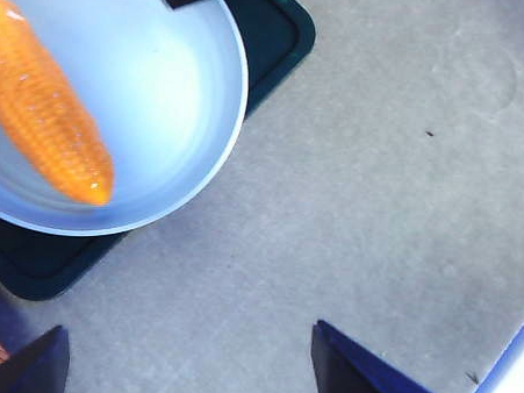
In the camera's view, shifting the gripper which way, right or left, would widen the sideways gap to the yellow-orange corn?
Right
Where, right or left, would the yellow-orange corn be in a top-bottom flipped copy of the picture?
Left
